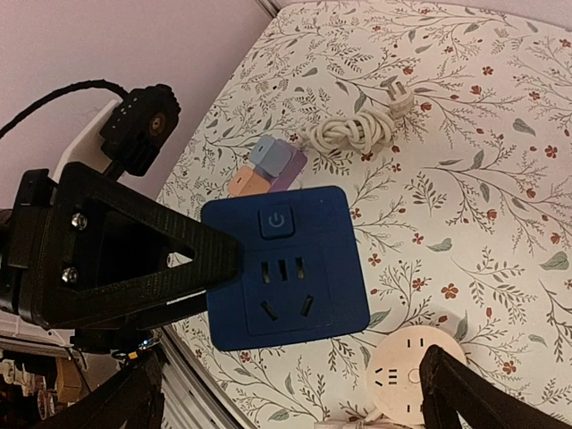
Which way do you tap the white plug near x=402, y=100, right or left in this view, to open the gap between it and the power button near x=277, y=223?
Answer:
Right.
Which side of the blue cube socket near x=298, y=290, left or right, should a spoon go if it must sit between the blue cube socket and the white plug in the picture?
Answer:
Right.
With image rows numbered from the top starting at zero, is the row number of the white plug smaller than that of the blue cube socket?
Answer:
Yes.
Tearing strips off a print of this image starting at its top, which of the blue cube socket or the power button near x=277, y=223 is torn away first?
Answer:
The power button.
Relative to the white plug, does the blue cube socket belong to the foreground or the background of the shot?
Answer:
The foreground.
